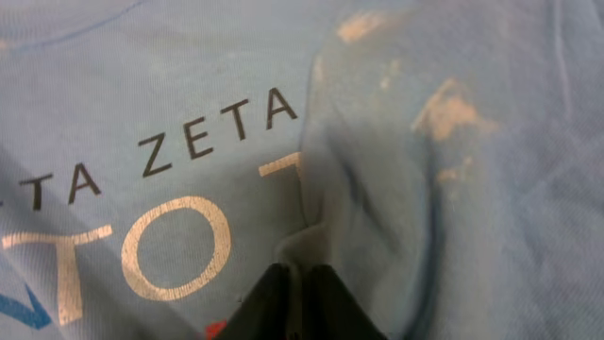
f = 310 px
The spot at pixel [116, 212] sits 10.9 cm from the camera.
The distance between the lens and the spot at pixel [23, 252] is 10.5 cm.
The direct distance between the spot at pixel [23, 252] and the spot at pixel [99, 259] works out to 2.6 cm.
The estimated distance from the spot at pixel [116, 212] to the spot at pixel [242, 134] is 5.3 cm.
In camera coordinates, the spot at pixel [242, 134] has a depth of 11.2 cm.
In camera coordinates, the spot at pixel [111, 260] has a depth of 10.6 cm.
